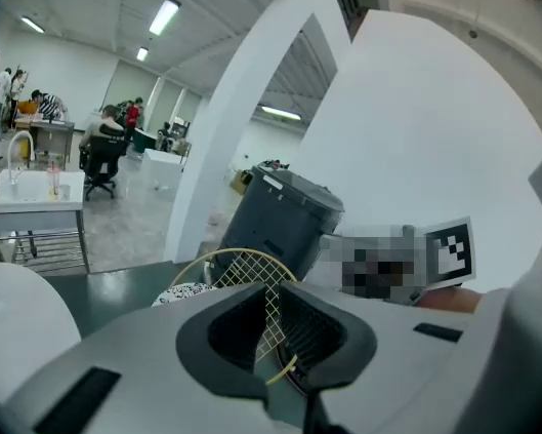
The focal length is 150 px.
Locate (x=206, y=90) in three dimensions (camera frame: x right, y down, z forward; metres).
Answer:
(-2.120, -4.031, 3.864)

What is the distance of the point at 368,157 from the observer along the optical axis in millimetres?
1178

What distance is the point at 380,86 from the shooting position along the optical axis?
1.000 metres

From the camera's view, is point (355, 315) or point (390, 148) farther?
point (390, 148)

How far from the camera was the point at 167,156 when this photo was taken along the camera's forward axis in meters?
2.788

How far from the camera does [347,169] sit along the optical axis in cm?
128.9

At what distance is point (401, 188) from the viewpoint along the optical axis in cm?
105.9

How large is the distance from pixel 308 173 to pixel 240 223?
0.916m

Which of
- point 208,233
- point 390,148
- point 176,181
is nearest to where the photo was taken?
point 390,148

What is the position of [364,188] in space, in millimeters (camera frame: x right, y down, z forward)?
(827, -244, 1230)

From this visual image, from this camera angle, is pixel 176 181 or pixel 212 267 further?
pixel 176 181

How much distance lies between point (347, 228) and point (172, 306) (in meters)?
1.489

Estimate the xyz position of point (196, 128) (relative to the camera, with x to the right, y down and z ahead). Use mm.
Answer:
(-2515, -2898, 4388)

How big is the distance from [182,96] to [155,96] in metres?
1.067

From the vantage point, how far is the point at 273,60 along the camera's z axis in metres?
0.735

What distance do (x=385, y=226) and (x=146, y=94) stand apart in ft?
22.969

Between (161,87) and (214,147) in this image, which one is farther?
(161,87)

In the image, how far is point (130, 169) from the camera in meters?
2.714

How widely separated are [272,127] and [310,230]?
460.7 centimetres

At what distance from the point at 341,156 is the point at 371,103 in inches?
24.54

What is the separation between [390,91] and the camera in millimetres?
956

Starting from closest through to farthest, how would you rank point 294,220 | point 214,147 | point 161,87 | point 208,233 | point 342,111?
point 294,220
point 214,147
point 342,111
point 208,233
point 161,87

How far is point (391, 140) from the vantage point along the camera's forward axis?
3.425 feet
